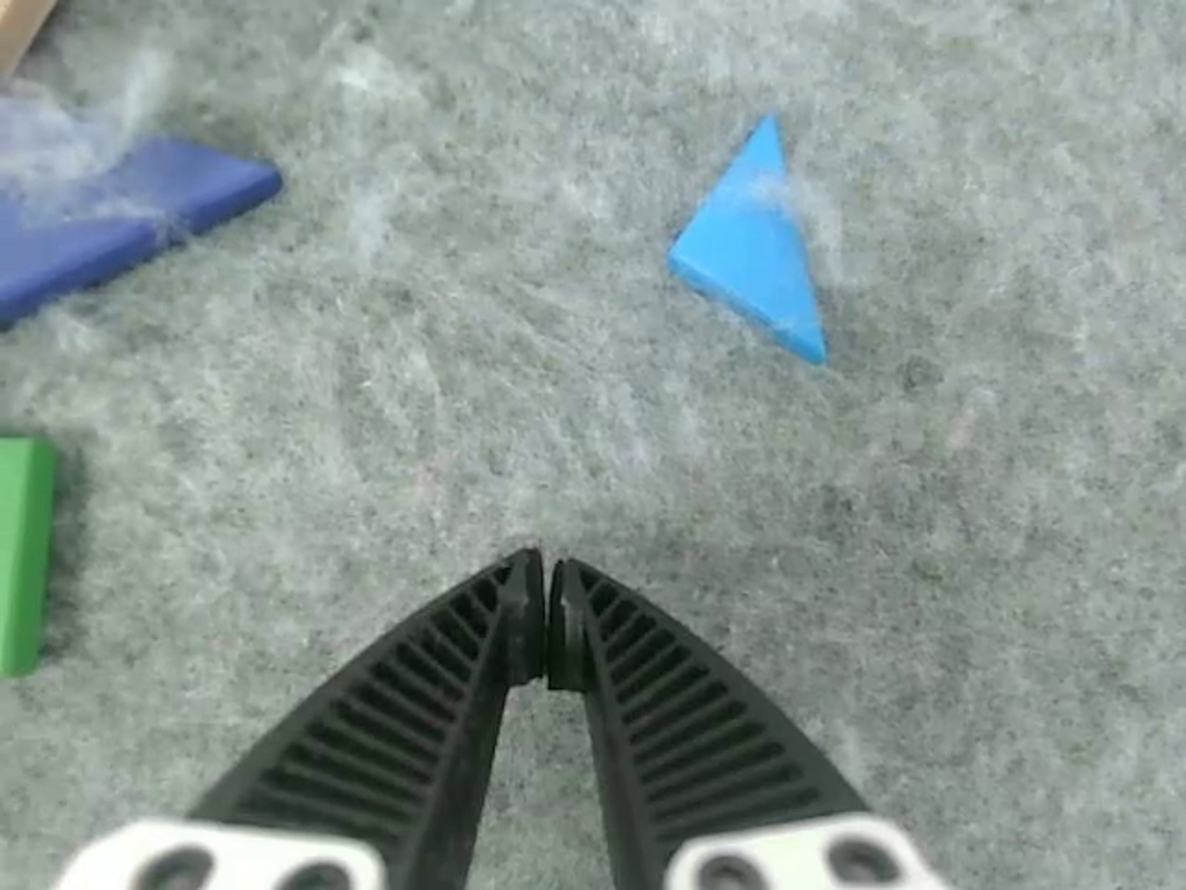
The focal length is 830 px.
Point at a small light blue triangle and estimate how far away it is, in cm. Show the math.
Location: (758, 249)
Edge pixels: (671, 266), (801, 237)
Size in the image = √((801 - 671)² + (266 - 237)²) = 133 px
Real size ≈ 2.7 cm
Distance from the camera = focal length · real size / size in the image = 830 · 2.7 / 133 = 16.8 cm
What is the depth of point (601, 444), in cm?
15.5
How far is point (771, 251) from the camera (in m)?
0.161
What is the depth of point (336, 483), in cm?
14.6
